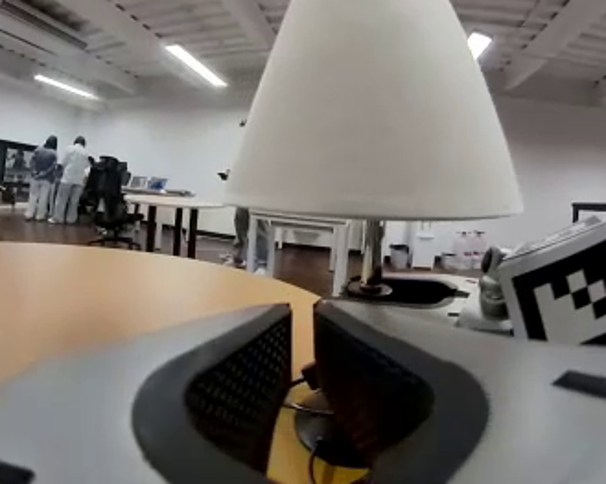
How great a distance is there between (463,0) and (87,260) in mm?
3229

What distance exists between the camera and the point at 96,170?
8.229 feet

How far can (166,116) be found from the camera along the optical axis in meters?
3.930

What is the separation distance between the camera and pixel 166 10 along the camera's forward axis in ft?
6.981

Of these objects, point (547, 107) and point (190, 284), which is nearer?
point (190, 284)

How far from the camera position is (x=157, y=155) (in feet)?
13.282

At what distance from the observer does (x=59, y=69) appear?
2.976m

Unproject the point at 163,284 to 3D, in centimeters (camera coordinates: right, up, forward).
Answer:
(-25.4, -8.7, 49.0)

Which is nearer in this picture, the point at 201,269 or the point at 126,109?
the point at 201,269

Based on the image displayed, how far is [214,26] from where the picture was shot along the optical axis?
99.26 inches

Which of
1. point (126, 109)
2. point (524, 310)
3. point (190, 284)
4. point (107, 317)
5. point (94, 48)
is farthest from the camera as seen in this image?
point (126, 109)

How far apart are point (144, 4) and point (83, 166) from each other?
2.553 m

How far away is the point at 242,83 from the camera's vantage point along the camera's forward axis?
12.116 feet

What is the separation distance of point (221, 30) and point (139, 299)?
3477mm

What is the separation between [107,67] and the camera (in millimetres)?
3313

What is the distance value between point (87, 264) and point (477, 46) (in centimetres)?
284.6

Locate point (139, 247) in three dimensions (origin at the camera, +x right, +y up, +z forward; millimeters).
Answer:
(-1921, -141, 3043)

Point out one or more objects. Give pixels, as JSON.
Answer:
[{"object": "shade", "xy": [369, 102]}]
